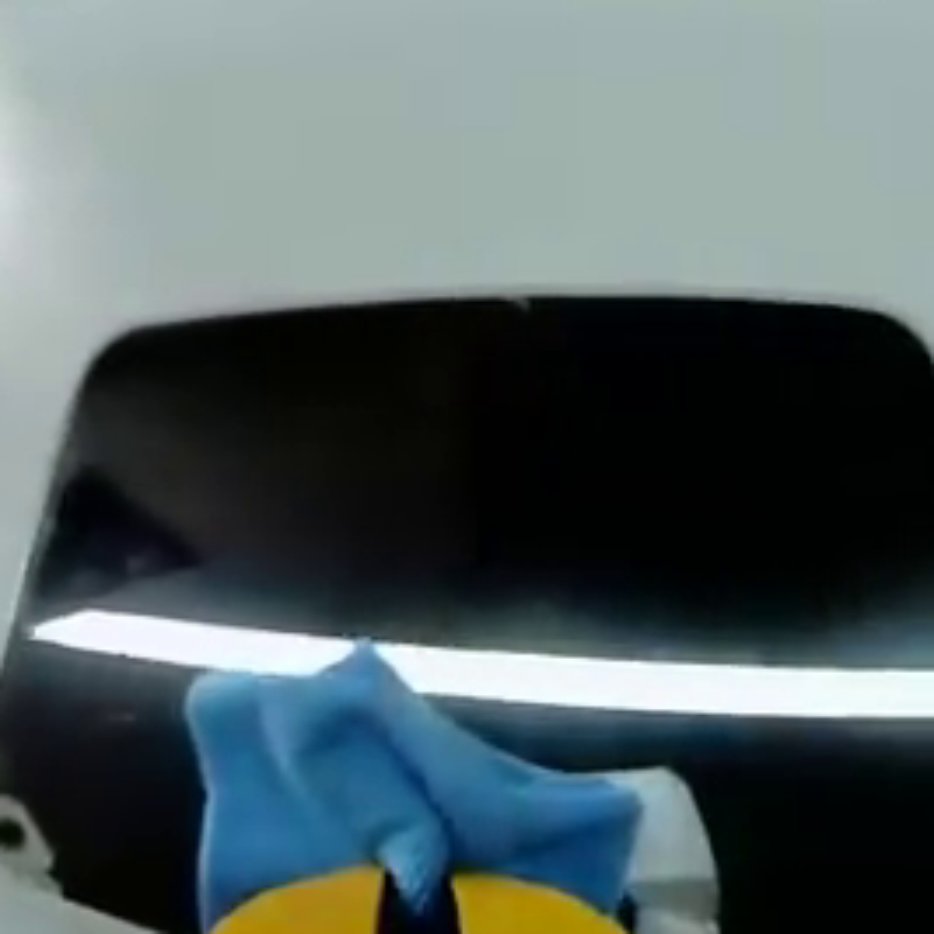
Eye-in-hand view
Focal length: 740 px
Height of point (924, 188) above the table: 0.0 centimeters
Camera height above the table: 14.8 centimeters
